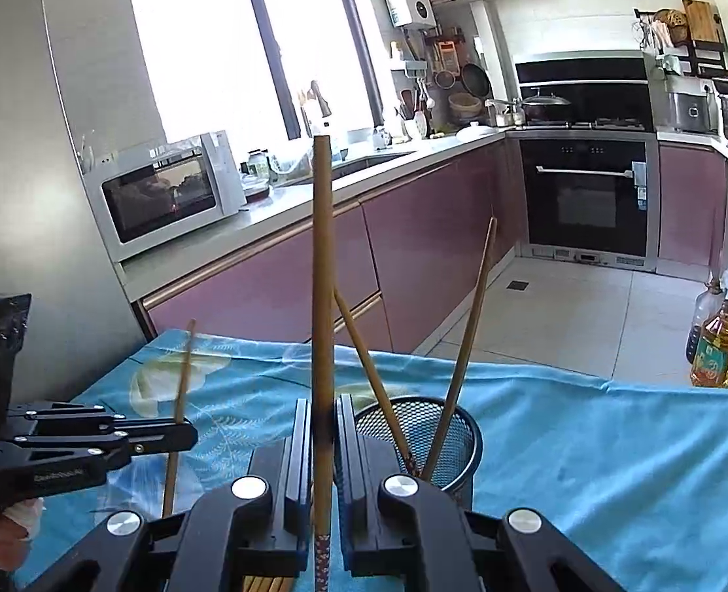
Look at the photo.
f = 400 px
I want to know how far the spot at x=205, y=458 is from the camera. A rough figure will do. Approximately 35 centimetres.
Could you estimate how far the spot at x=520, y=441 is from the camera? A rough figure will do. The spot at x=520, y=441 sits about 31 centimetres away.
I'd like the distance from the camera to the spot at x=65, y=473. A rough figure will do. It's about 13 centimetres away.
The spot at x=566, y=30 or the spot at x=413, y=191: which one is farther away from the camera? The spot at x=566, y=30 is the more distant one.
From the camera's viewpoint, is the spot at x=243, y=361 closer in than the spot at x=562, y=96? Yes.
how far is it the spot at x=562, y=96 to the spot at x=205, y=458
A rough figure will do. Best guess: 257 centimetres.
